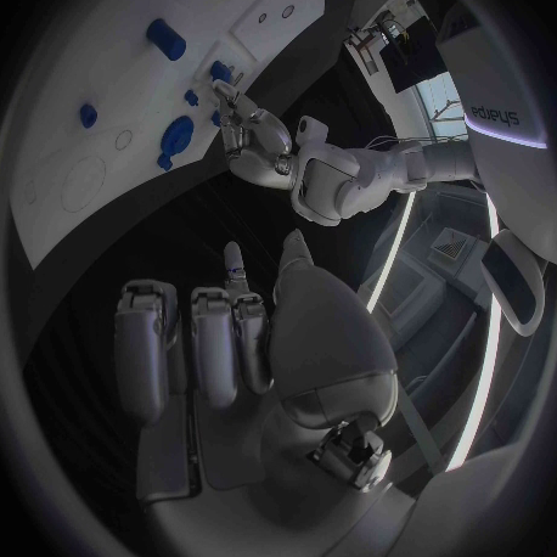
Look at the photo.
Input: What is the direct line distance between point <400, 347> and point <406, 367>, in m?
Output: roughly 0.29 meters
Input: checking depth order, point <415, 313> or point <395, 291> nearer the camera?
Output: point <415, 313>
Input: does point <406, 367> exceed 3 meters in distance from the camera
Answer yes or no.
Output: no
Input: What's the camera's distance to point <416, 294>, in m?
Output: roughly 2.06 meters
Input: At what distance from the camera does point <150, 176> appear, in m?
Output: roughly 0.20 meters
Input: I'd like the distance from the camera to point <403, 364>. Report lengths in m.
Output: roughly 1.80 meters
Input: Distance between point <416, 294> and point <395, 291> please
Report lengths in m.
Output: roughly 0.36 meters
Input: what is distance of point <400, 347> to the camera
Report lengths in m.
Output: roughly 1.96 meters
